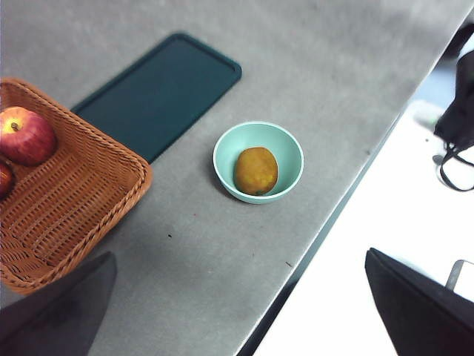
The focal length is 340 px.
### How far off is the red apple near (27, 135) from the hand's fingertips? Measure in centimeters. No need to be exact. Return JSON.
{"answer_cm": 42}

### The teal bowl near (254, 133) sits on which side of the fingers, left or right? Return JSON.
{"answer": "right"}

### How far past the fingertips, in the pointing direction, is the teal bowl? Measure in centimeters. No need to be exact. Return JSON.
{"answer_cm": 37}

